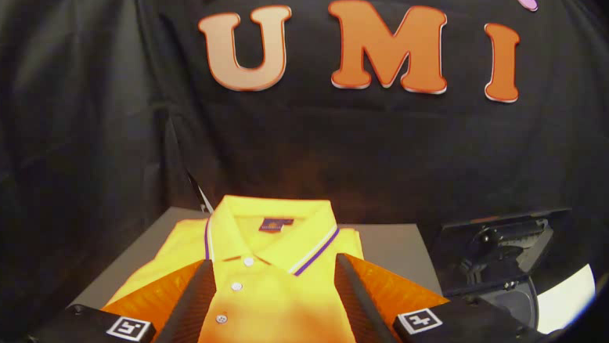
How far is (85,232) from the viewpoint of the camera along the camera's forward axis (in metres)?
0.57

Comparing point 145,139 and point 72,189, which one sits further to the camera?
point 145,139

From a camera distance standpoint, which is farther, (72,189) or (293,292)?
(72,189)

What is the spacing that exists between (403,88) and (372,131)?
188mm

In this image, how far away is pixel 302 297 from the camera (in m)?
0.23

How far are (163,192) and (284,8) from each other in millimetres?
886

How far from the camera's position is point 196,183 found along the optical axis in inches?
37.94

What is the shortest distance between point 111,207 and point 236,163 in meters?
0.51

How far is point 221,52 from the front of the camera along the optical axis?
2.342 ft

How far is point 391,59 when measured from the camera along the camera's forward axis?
0.67 metres

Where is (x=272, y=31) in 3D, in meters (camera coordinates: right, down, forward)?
(-0.086, -0.496, 0.666)

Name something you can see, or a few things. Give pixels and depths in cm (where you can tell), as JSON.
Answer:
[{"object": "folded yellow-orange polo shirt", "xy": [265, 306], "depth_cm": 21.1}, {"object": "washing machine", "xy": [504, 259]}, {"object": "grey table", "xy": [398, 243], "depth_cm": 34.3}]

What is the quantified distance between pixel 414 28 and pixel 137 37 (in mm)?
958

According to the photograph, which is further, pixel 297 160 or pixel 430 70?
pixel 297 160

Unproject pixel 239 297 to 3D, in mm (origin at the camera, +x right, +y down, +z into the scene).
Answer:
(-60, 148, 220)

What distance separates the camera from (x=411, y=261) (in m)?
0.30

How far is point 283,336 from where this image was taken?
6.88 inches

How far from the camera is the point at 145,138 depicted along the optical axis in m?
0.76
